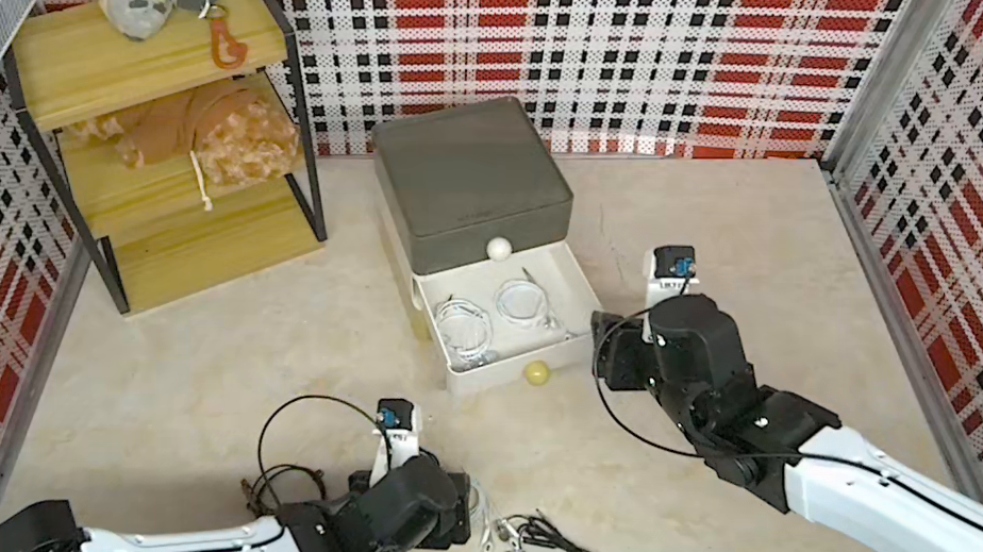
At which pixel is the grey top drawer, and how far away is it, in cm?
(466, 181), 92.3 cm
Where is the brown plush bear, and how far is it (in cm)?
(238, 132), 90.1 cm
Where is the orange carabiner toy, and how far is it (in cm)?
(228, 52), 87.1 cm
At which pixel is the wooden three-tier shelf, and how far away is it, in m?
(183, 144), 0.923 m
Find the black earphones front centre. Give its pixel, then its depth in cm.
(534, 531), 86.9 cm
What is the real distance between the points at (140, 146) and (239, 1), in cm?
22.1
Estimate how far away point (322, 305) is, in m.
1.071
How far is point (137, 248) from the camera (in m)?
1.126
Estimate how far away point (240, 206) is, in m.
1.162
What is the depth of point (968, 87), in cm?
98.6
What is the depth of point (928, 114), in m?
1.066
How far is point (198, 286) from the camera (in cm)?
108.5
